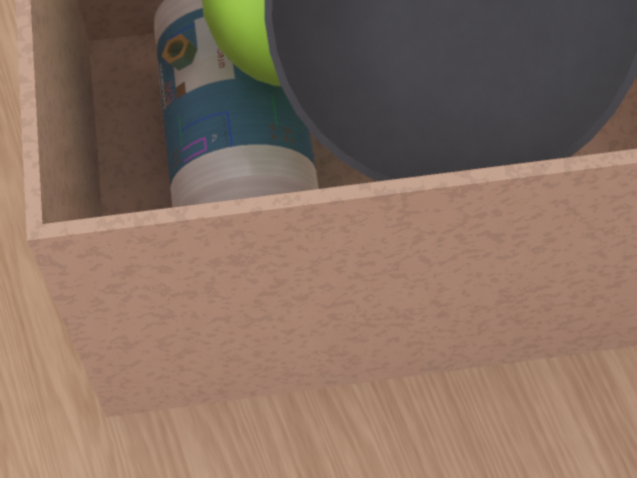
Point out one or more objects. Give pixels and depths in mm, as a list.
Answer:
- nut [181,48]: 601 mm

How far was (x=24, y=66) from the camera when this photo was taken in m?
0.468

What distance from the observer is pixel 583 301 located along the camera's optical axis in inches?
21.56

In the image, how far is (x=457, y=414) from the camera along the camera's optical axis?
1.931 ft

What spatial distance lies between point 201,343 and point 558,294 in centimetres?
14.1

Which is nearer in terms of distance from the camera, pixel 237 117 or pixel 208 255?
pixel 208 255

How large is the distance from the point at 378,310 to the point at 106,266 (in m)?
0.116

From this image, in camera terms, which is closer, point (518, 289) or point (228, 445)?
point (518, 289)

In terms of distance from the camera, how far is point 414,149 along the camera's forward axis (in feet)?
1.703

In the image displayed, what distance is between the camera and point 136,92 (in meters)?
0.661

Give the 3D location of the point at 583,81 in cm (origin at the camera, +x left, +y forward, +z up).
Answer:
(-9.7, 50.3, 5.8)

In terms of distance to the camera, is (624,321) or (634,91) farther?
(634,91)

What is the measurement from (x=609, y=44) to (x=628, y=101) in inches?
6.46

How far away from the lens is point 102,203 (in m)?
0.633

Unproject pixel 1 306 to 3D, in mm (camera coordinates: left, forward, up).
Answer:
(142, 614, -30)

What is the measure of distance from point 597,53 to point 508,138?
45mm

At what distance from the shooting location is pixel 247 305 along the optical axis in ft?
1.661

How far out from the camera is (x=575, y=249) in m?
0.502
